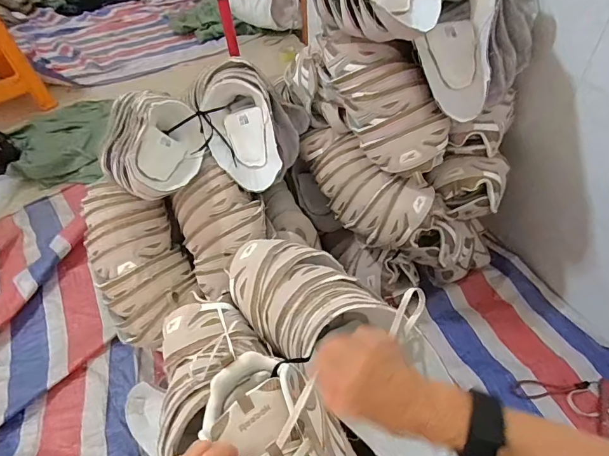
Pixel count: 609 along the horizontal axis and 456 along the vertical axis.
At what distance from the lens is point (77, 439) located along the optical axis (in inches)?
29.16

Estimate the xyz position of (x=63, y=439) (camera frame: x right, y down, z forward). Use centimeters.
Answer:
(-45.1, 39.6, 73.8)

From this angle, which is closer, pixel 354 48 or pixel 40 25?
pixel 354 48

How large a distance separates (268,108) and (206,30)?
5.015 ft

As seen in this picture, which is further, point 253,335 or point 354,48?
point 354,48

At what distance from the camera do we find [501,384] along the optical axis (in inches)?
30.55

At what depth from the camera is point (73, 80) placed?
173.1 centimetres

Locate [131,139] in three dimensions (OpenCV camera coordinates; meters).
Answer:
(-0.316, -0.161, 0.722)

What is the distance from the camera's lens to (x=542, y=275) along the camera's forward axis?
915mm

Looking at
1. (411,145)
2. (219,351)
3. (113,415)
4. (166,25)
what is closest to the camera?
(219,351)

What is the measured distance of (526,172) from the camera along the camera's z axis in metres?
0.895

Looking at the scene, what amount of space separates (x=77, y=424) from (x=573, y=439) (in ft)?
2.700

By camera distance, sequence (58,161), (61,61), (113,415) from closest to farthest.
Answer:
(113,415)
(58,161)
(61,61)

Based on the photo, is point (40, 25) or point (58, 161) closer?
point (58, 161)

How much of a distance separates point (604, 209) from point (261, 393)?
28.60 inches

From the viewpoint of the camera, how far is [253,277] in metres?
0.567

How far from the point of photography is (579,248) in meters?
0.824

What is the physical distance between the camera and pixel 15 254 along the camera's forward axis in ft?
3.518

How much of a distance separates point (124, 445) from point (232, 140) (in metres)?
0.627

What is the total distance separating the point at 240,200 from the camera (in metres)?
0.774

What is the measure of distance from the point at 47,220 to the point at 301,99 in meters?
0.828

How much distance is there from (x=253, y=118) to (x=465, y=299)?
0.618m

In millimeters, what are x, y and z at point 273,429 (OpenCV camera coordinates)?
(-30, 191, 375)
